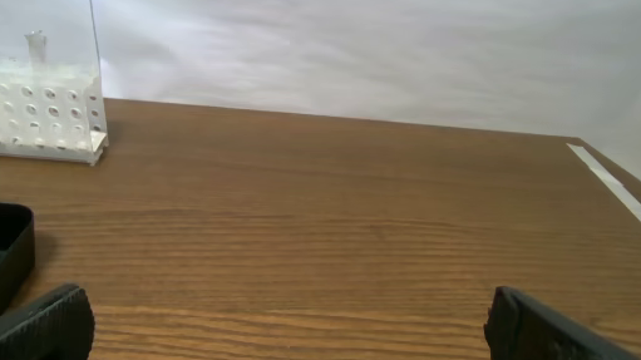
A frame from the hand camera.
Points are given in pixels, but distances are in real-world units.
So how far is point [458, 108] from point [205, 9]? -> 40.7cm
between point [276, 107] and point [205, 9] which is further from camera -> point [276, 107]
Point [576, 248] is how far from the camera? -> 44.4cm
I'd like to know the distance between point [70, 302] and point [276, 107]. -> 56.0cm
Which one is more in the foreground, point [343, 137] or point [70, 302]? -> point [70, 302]
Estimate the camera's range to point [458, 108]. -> 66.2cm
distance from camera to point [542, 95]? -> 66.6cm
